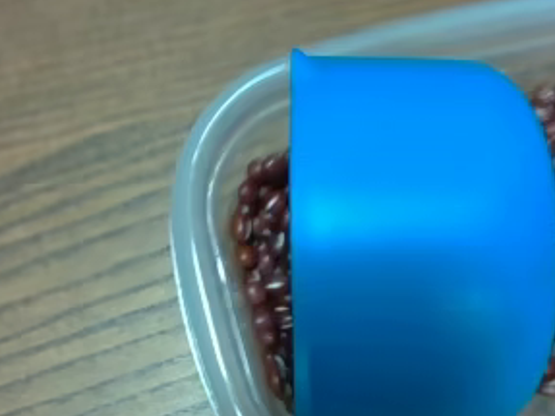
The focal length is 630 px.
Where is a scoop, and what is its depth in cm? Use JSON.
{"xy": [426, 248], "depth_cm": 10.0}
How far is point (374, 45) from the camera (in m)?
0.16
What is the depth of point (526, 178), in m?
0.10
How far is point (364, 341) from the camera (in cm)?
10.3
